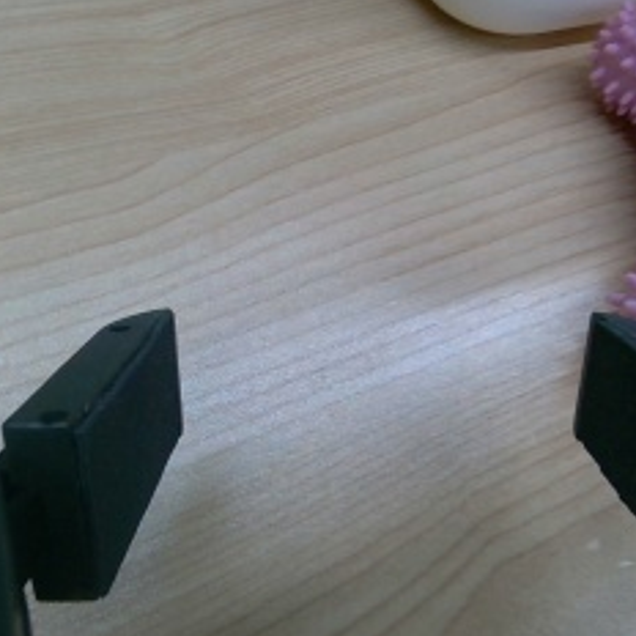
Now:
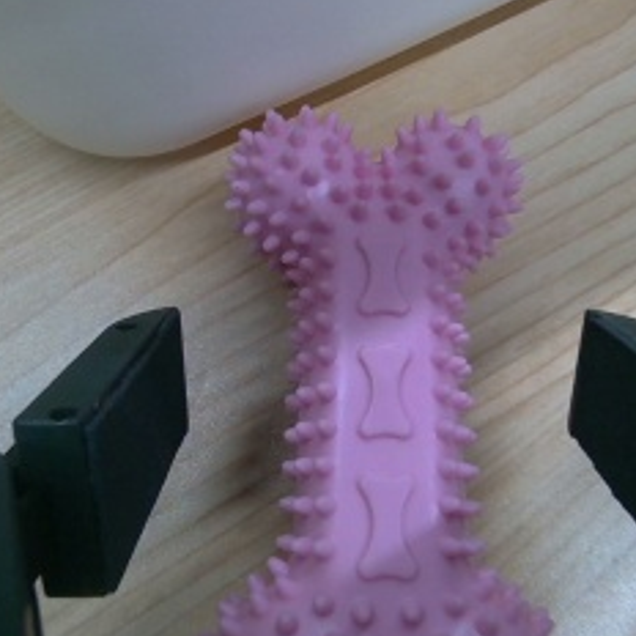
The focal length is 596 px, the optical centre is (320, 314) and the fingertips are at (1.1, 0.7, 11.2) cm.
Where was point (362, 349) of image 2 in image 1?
out of view
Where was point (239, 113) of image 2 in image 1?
[585, 15]
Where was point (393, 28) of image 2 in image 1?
out of view
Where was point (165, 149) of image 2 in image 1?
[526, 31]
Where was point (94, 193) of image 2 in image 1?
[459, 56]
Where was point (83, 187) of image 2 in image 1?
[450, 52]
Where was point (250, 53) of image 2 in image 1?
out of view
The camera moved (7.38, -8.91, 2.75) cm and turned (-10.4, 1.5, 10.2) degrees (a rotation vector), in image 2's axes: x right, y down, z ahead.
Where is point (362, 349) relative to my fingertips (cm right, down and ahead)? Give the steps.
Match in image 1: out of view, so can't triangulate
Estimated depth ≈ 8.3 cm
Right of the camera = (x - centre x) · depth / focal length = (362 - 320) · 8.3 / 596 = 0.6 cm
Down from the camera = (y - centre y) · depth / focal length = (349 - 314) · 8.3 / 596 = 0.5 cm
Offset = (right, down, depth) - fingertips = (0.6, 0.5, 8.3) - (1.1, 0.7, 11.2) = (-0.5, -0.2, -2.9) cm
Between the fingers? maybe
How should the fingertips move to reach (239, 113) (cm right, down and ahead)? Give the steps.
Match in image 1: (585, 15)
Lens distortion: small
Corrected for the turn = (585, 15) rotated by (10.4, -1.5, -10.2) degrees = (525, -179)
Disparity in y = -179 - 113 = -292 px
Pixels from centre = -179 - 314 = -493 px
Depth = (focal length · move down - pixels from centre · move ahead) / disparity = (596 · (-8.91) - (-493) · 2.75) / (-292) = (-5310.36 - (-1355.75)) / (-292) = -3954.61 / (-292) = 13.5 cm
Right of the camera = (x - centre x) · depth / focal length = (239 - 320) · 13.5 / 596 = -1.8 cm
Down from the camera = (y - centre y) · depth / focal length = (113 - 314) · 13.5 / 596 = -4.6 cm
Offset = (right, down, depth) - fingertips = (-1.8, -4.6, 13.5) - (1.1, 0.7, 11.2) = (-2.9, -5.3, 2.3) cm
Between the fingers? no
